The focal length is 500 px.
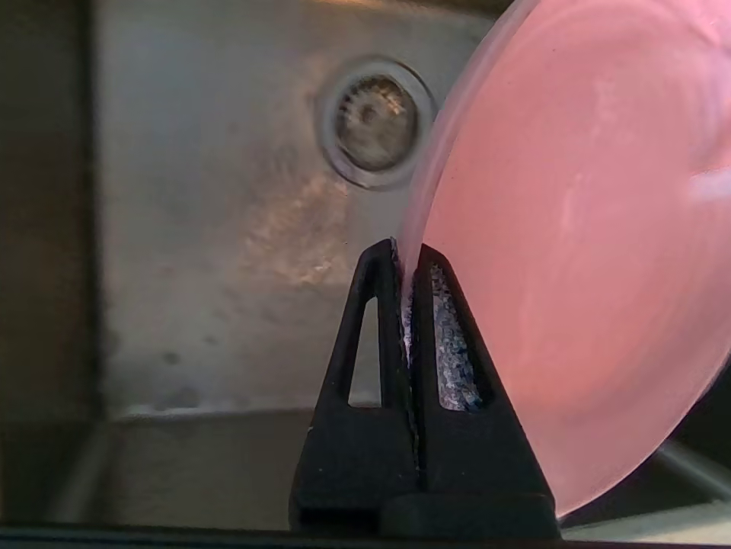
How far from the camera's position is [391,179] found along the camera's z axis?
1.514 ft

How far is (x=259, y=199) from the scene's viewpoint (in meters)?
0.42

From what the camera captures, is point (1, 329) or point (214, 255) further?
point (214, 255)

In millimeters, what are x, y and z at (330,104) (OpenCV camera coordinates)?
(-30, -147, 428)

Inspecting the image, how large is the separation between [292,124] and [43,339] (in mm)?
251

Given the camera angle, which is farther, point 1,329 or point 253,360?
point 253,360

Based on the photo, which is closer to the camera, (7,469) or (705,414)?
(7,469)

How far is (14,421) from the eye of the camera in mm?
230

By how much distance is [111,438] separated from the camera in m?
0.39

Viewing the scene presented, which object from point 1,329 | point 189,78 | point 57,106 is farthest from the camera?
point 189,78

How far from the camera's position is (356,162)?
0.45 meters

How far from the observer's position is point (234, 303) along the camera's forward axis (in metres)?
0.43

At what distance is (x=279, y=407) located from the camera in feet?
1.50

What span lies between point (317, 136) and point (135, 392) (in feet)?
0.88

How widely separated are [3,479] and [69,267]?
0.15 meters

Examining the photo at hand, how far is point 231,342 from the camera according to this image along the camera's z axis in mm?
434

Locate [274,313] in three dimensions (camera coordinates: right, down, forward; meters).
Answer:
(-0.082, 0.034, 0.444)

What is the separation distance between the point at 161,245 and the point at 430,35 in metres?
0.30

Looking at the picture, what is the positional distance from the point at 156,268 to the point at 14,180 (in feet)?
0.58

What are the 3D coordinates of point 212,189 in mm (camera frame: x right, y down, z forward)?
(-127, -71, 406)

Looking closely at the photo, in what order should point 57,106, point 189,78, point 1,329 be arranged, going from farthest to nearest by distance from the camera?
1. point 189,78
2. point 57,106
3. point 1,329

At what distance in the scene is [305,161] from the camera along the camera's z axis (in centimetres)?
43.0

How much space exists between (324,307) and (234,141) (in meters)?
0.17
